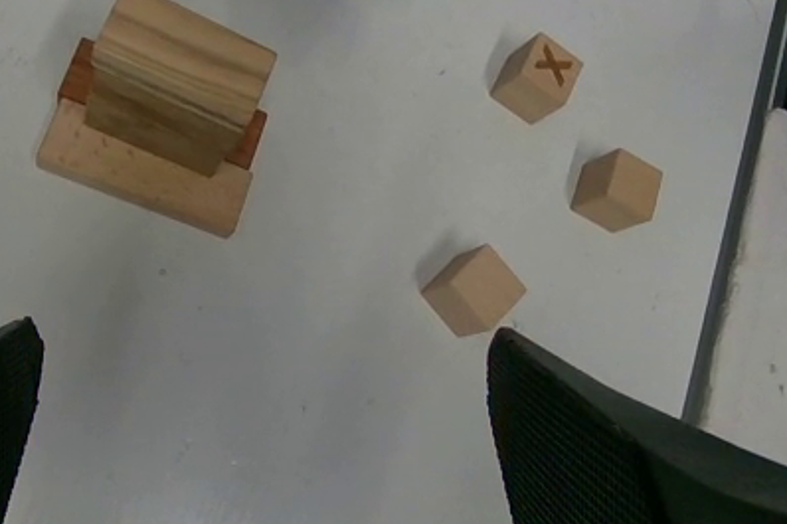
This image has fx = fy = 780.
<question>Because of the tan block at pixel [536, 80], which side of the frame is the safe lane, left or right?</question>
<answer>Left.</answer>
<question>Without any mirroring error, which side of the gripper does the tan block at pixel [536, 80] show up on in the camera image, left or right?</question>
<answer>Right.</answer>
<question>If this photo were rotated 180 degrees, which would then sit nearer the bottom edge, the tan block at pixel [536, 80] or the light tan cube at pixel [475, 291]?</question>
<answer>The tan block.</answer>
